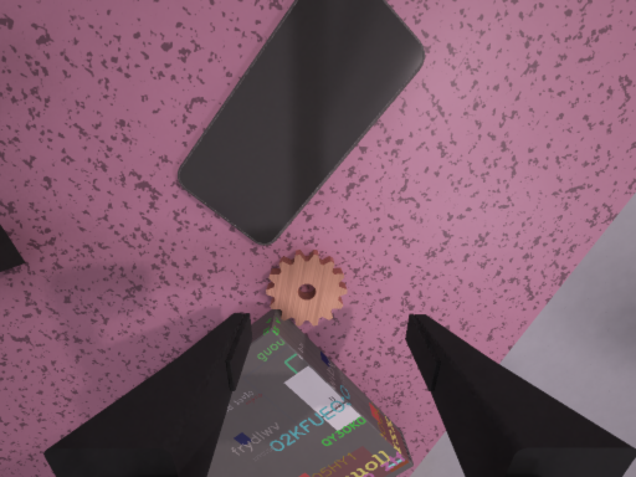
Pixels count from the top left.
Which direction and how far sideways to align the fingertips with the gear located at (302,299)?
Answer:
left by 1.6 cm
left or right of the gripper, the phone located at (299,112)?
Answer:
left
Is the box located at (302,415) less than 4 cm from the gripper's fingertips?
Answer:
no
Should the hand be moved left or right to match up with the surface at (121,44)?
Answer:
left
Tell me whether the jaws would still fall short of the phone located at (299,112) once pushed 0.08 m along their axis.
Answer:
no
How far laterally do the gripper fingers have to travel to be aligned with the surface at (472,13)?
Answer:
right by 7.8 cm
